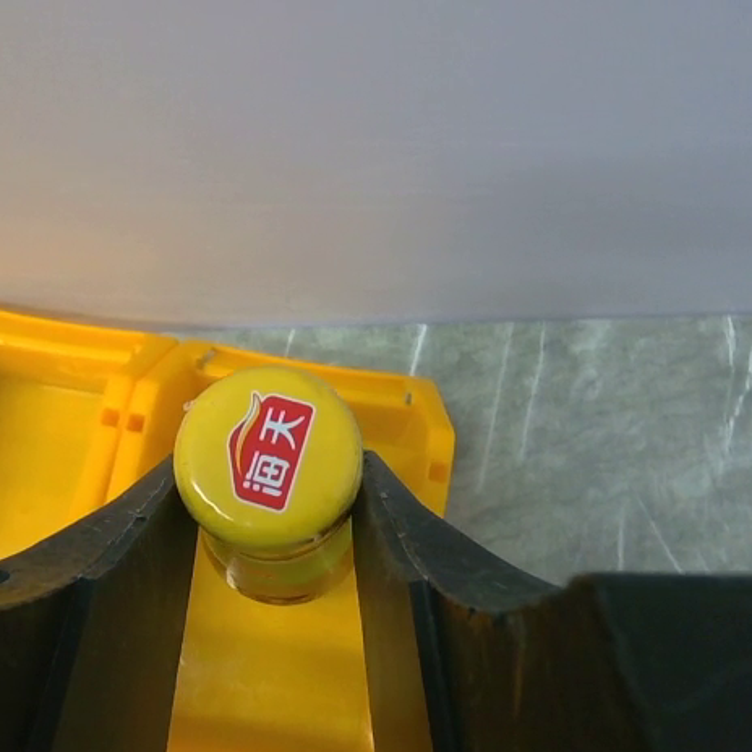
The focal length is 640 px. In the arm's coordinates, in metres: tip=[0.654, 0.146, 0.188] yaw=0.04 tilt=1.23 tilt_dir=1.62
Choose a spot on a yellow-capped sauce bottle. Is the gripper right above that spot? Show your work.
Yellow-capped sauce bottle: pixel (269, 452)
Going straight down, the gripper lands at: (275, 464)
Gap right in the image ≈ 0.003 m
Gap up in the image ≈ -0.007 m
Image right, in the arm's axes = (cos(yaw), sin(yaw)) = (cos(0.04), sin(0.04)) = (0.999, 0.040)
Image up, in the arm's axes = (-sin(yaw), cos(yaw)) = (-0.040, 0.999)
Move = gap right × image right + gap up × image up = 0.003 × (0.999, 0.040) + (-0.007) × (-0.040, 0.999) = (0.003, -0.007) m
Target = tip + move = (0.654, 0.146) + (0.003, -0.007) = (0.657, 0.139) m
Length of the move = √(0.003² + (-0.007)²) = 0.008 m
Lined up (within 0.02 m)? 0.008 < 0.02, so yes
